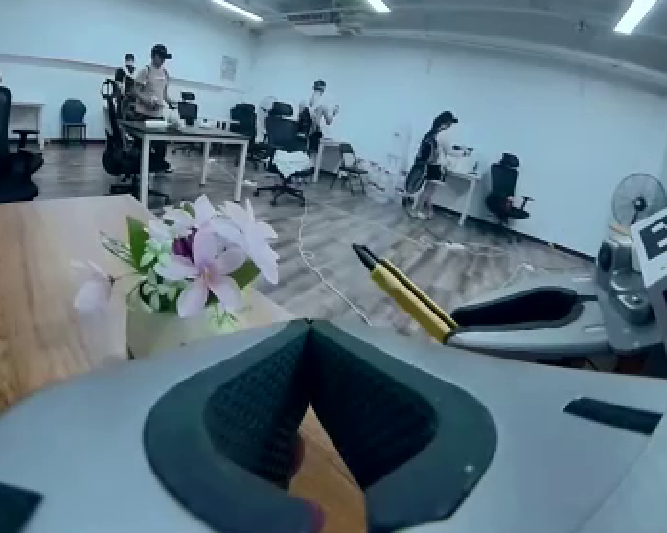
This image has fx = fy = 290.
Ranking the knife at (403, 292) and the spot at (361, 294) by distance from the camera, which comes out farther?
spot at (361, 294)
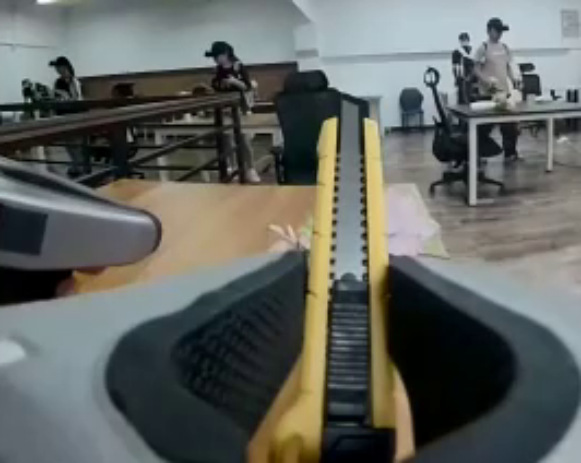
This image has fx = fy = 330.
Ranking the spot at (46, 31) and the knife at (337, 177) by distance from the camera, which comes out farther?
spot at (46, 31)
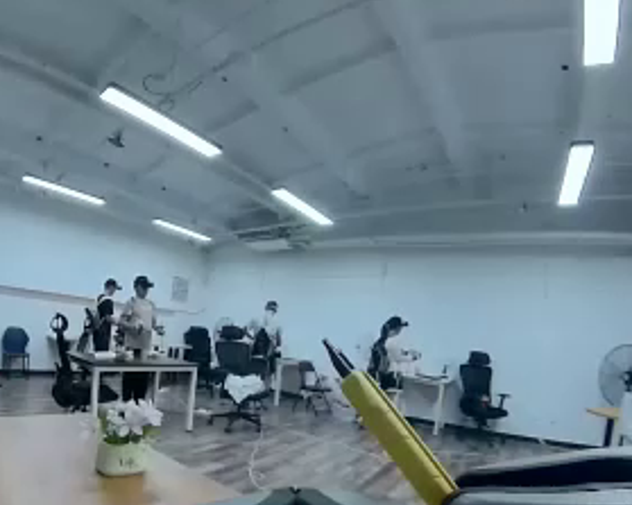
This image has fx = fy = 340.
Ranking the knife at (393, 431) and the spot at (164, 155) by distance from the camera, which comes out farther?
spot at (164, 155)
